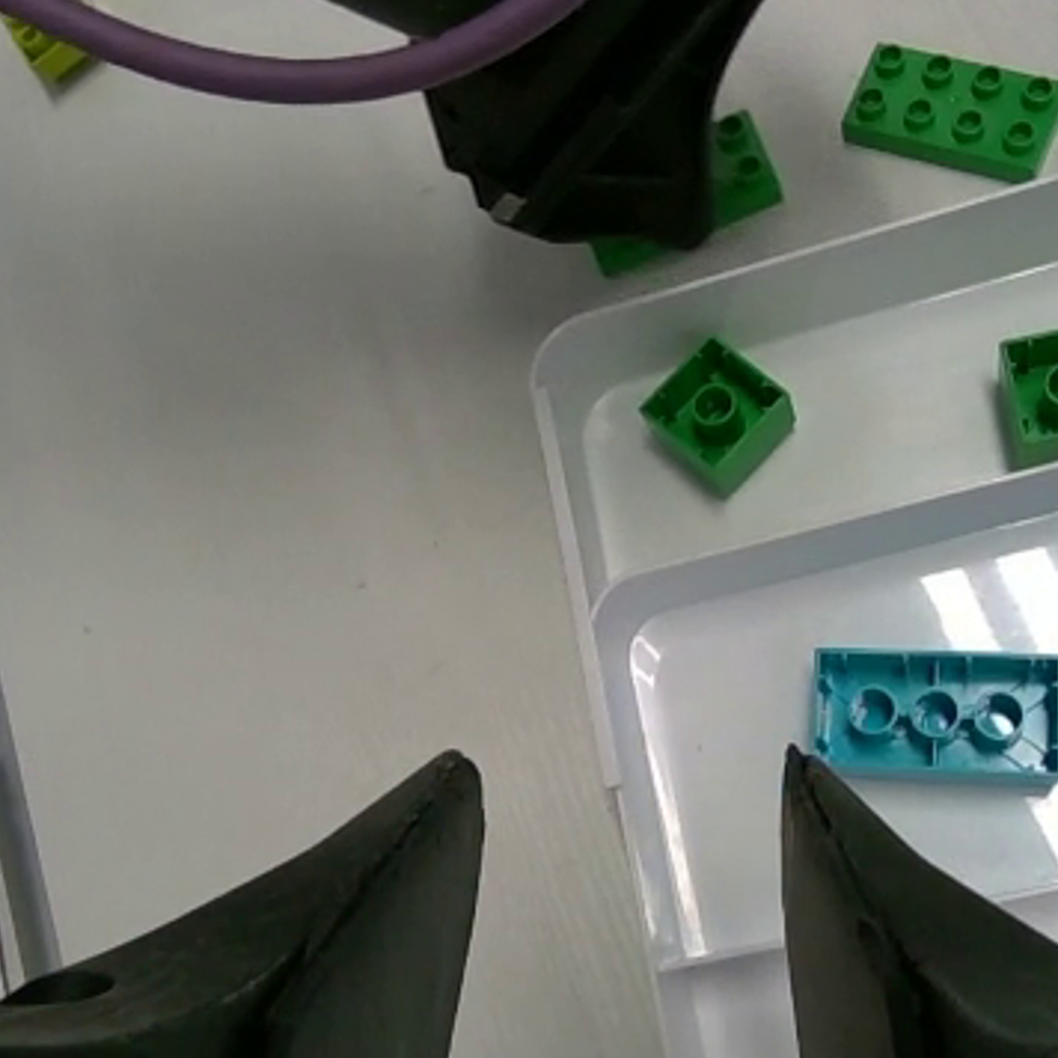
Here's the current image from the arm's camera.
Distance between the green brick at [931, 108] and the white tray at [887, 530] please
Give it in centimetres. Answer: 14.0
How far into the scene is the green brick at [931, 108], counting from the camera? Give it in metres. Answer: 0.357
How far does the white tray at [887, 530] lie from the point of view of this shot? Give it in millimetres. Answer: 322
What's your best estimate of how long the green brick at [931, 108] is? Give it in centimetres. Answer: 6.3
